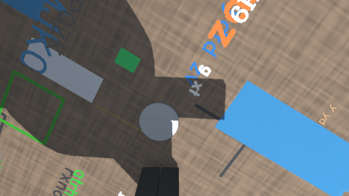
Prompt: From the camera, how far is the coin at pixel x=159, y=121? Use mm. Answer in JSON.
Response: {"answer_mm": 82}

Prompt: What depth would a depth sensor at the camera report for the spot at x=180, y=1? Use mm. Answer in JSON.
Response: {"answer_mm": 73}

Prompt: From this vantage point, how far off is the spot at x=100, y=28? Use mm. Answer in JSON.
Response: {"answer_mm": 77}

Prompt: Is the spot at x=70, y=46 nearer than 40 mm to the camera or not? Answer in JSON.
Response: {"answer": false}

